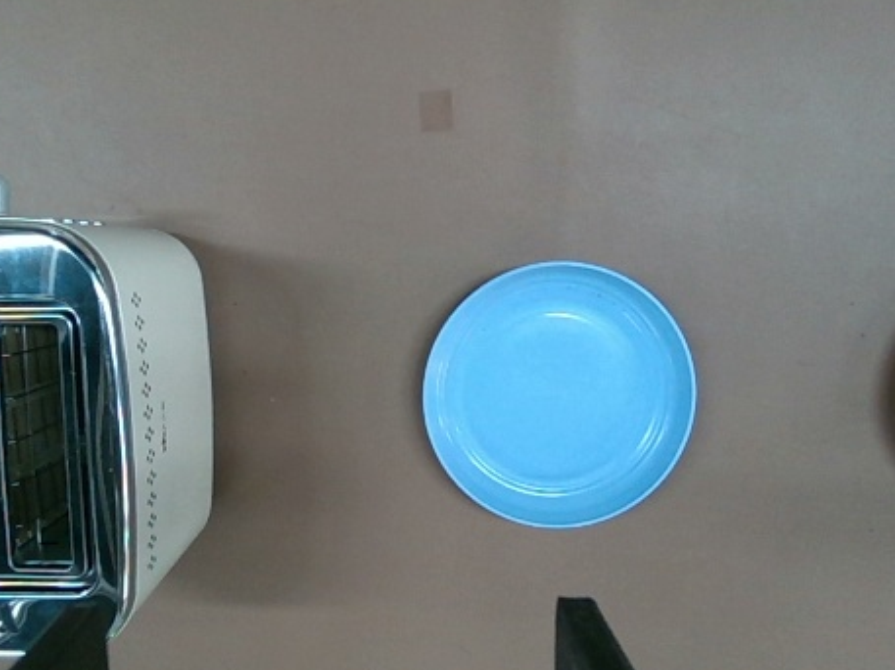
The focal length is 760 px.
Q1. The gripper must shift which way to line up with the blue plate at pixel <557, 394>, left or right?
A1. That's right.

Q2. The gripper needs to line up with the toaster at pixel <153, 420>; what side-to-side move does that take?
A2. Should be 12.7 cm left.

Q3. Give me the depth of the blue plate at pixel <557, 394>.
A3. 57.0 cm, roughly.

